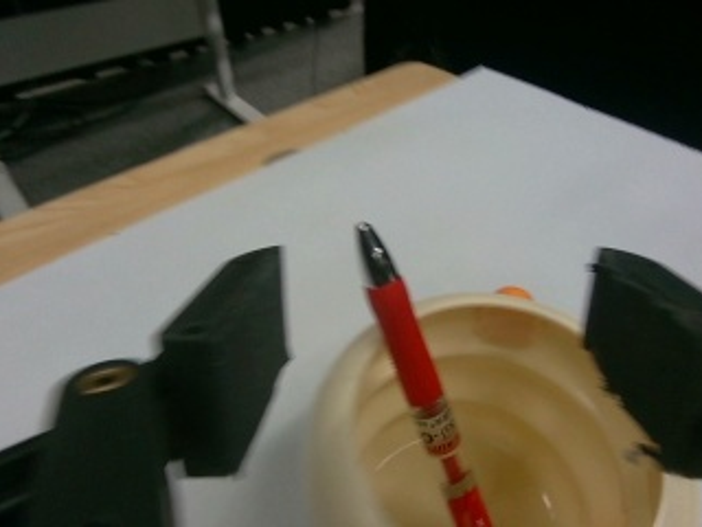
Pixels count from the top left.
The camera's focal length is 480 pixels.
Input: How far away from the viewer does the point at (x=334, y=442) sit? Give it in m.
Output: 0.119 m
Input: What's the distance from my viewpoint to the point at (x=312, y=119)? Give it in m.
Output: 0.473 m
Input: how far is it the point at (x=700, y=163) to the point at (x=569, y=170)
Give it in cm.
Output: 11.7 cm
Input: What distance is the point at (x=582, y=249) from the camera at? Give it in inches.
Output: 11.9 in
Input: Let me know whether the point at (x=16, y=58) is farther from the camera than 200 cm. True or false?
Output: false
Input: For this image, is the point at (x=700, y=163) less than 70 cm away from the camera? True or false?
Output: true
